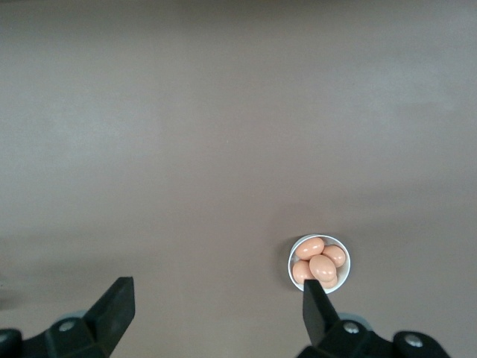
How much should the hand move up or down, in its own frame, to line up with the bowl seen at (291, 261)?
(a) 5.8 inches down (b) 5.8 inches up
(a) 5.8 inches down
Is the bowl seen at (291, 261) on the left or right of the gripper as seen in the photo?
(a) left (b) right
(b) right
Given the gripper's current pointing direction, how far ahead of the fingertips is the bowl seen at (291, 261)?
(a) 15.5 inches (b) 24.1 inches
(a) 15.5 inches
